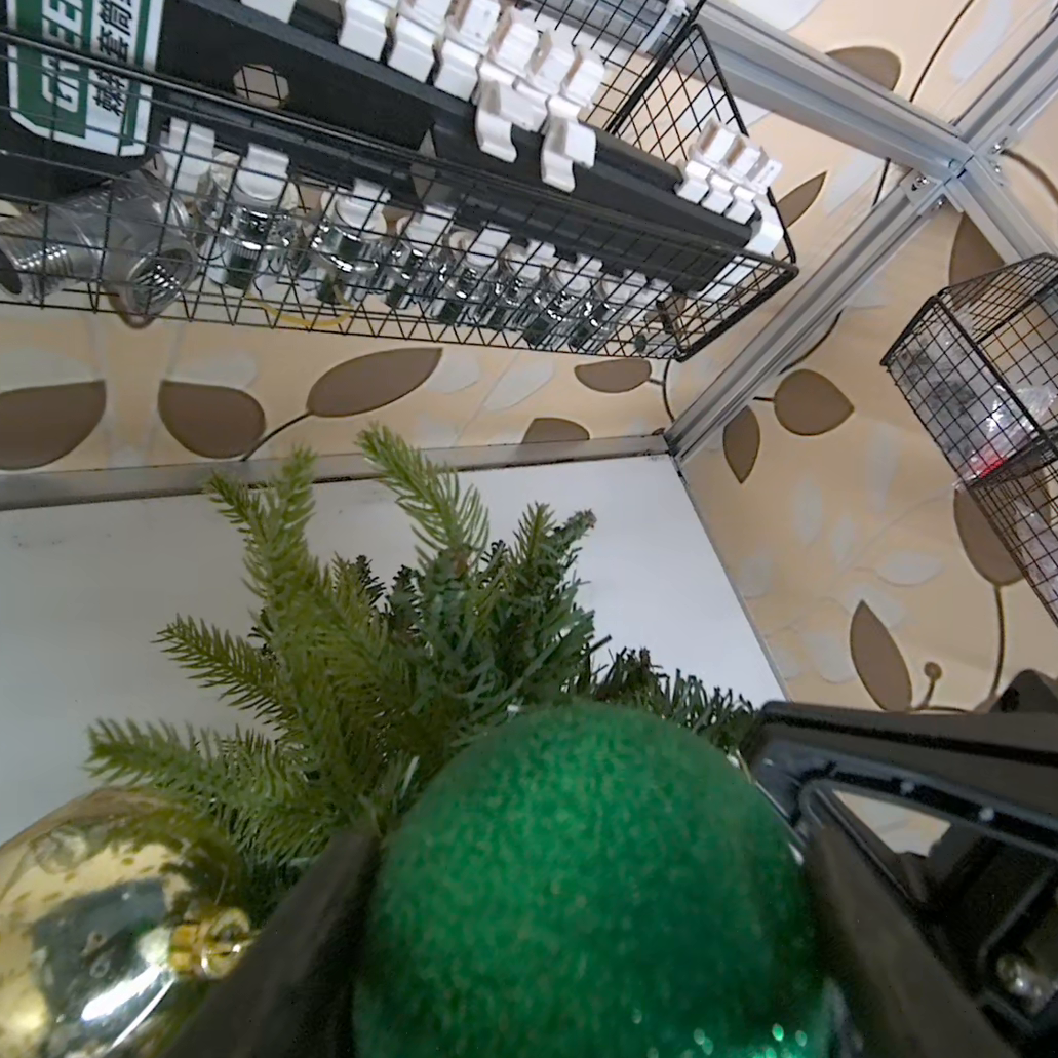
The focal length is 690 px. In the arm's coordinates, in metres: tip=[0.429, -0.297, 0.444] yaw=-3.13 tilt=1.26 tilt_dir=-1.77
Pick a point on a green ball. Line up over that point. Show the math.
Green ball: at (589, 907)
Where the gripper would land: (590, 868)
Gap right in the image ≈ -0.014 m
Gap up in the image ≈ -0.010 m
Image right, in the arm's axes = (cos(yaw), sin(yaw)) = (cos(-3.13), sin(-3.13)) = (-1.000, -0.012)
Image up, in the arm's axes = (-sin(yaw), cos(yaw)) = (0.012, -1.000)
Move = gap right × image right + gap up × image up = -0.014 × (-1.000, -0.012) + (-0.010) × (0.012, -1.000) = (0.014, 0.010) m
Target = tip + move = (0.429, -0.297) + (0.014, 0.010) = (0.443, -0.287) m
Distance to move = √(0.014² + 0.010²) = 0.017 m
Already lined up (within 0.02 m)? 0.017 < 0.02, so yes
